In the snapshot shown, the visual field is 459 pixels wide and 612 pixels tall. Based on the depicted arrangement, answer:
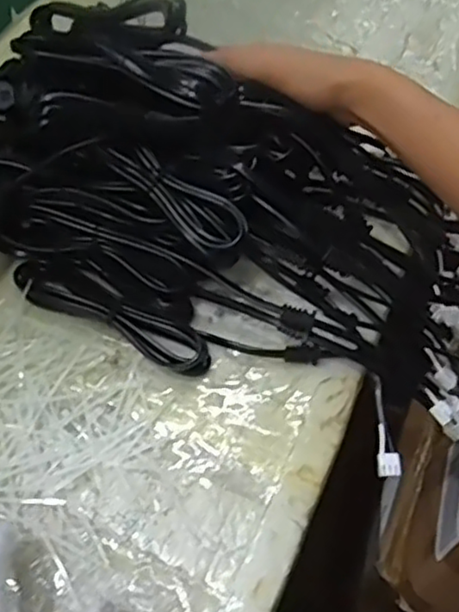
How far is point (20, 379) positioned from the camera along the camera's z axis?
0.444 m

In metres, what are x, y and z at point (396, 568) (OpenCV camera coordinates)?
(0.166, 0.261, 0.681)

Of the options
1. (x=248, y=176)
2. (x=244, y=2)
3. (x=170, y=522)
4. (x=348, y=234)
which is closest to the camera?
(x=170, y=522)

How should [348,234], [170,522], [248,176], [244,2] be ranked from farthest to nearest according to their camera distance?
1. [244,2]
2. [348,234]
3. [248,176]
4. [170,522]

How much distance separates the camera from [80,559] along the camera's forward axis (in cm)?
39.1

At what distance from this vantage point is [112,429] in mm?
433

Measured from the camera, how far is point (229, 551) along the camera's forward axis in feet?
1.306

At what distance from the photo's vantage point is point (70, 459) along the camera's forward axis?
0.417m

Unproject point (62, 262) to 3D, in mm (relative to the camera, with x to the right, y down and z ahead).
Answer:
(-118, -30, 488)

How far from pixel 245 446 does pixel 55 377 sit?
5.18 inches

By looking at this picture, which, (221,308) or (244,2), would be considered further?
(244,2)

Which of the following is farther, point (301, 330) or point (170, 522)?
point (301, 330)

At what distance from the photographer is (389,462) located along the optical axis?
17.42 inches

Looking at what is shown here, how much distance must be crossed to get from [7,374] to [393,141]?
0.296 meters

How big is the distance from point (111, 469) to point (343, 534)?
0.580 meters

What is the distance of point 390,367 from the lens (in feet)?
1.552

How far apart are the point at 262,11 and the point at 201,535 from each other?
0.535m

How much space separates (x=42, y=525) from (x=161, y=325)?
5.74 inches

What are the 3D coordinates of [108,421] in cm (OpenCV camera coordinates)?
(-7.6, 7.3, 43.6)

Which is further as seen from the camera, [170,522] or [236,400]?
[236,400]

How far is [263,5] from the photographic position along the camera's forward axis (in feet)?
2.338

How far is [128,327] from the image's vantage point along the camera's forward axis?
1.519 feet

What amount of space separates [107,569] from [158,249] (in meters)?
0.209
